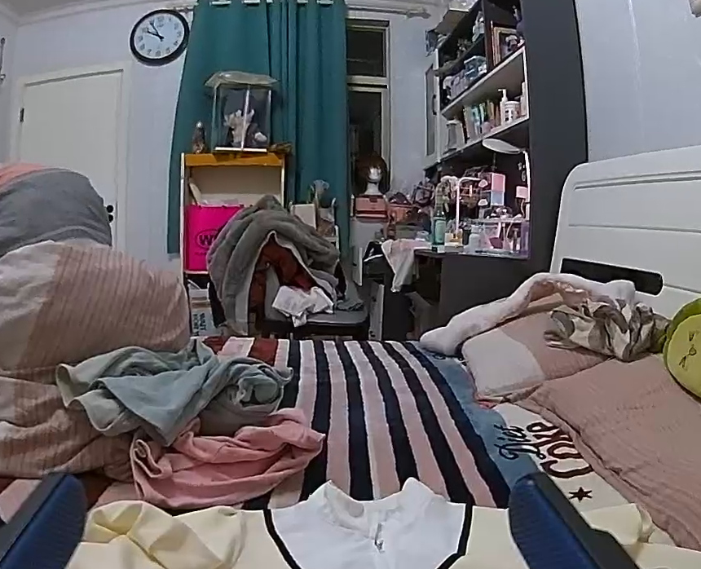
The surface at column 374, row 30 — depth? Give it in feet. 10.4 feet
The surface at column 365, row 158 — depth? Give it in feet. 10.6 feet
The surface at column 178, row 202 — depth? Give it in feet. 9.8 feet
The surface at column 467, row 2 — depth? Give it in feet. 7.4 feet
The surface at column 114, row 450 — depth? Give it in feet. 1.9 feet
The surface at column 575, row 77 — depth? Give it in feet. 5.5 feet
